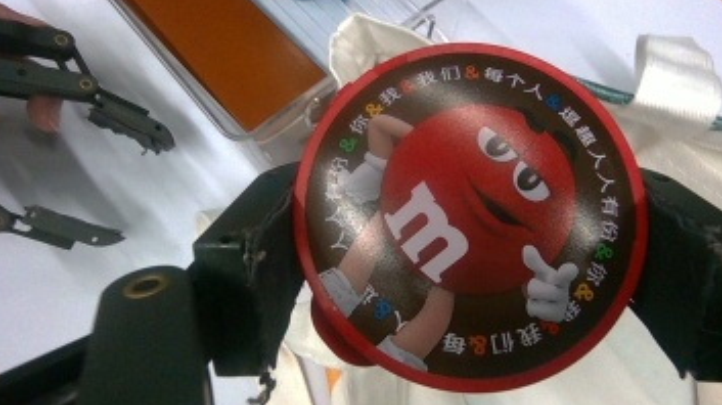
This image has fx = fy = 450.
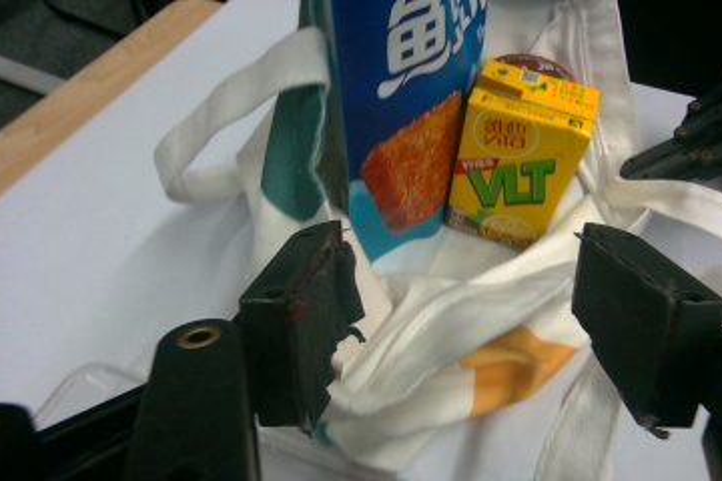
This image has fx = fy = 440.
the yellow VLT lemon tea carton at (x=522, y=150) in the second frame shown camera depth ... 22.9 centimetres
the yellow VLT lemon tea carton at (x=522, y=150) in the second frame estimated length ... 10.7 centimetres
